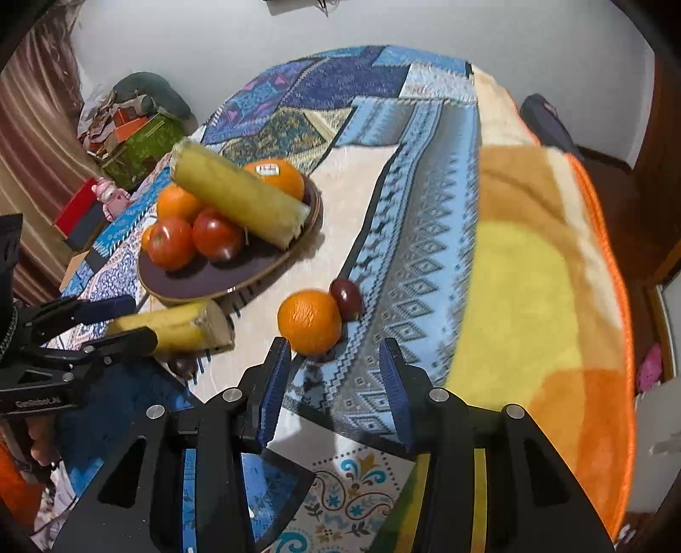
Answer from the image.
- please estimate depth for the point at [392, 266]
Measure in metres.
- Roughly 0.172 m
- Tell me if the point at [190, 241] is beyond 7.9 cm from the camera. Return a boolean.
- True
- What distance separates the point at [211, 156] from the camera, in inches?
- Roughly 6.0 in
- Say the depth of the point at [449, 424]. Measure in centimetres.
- Roughly 6.1 cm
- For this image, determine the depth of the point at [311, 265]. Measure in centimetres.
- Roughly 19.4 cm
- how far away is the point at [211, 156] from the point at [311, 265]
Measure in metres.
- Roughly 0.109 m
